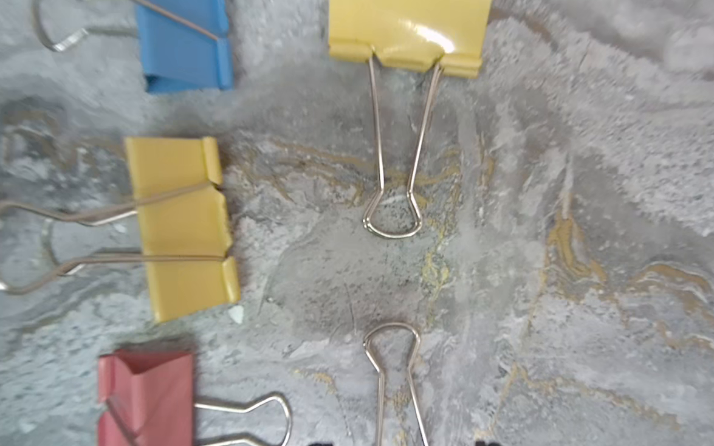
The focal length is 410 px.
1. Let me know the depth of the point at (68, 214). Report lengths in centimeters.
around 14.8 cm
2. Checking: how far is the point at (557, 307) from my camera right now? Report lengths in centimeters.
around 14.7 cm
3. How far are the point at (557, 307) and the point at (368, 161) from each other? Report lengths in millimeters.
around 88 mm
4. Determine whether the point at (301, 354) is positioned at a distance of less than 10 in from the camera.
yes
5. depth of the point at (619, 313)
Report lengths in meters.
around 0.147 m
